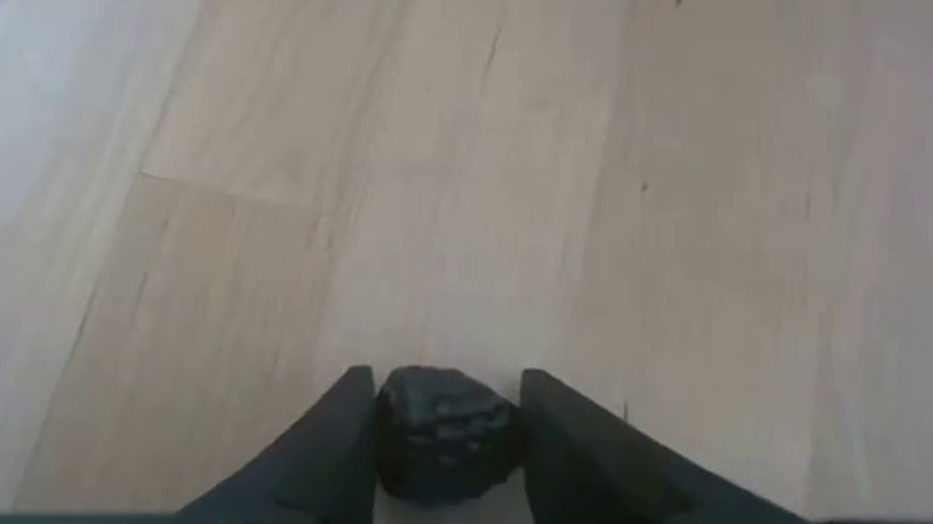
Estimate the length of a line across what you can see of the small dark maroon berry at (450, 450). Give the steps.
Physical size ~ 2.3 cm
Endpoints: (450, 370), (450, 503)
Apparent size = 503 - 370 = 133 px
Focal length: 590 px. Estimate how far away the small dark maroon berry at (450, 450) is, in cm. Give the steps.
Distance = focal length * physical size / apparent size = 590 * 2.3 / 133 = 10.2 cm
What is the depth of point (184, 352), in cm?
12.4
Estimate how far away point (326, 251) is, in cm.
13.0
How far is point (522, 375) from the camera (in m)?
0.110
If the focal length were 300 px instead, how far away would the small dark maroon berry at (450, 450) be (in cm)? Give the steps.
Distance = focal length * physical size / apparent size = 300 * 2.3 / 133 = 5.2 cm
